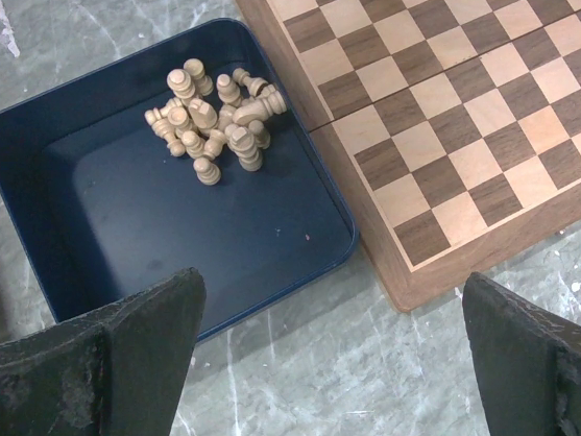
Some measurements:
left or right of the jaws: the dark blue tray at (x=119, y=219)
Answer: left
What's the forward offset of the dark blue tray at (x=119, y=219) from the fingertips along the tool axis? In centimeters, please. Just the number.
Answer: 12.6
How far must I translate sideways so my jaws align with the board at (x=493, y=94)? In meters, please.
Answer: 0.113 right
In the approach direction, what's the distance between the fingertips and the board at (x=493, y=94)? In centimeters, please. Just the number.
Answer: 21.0
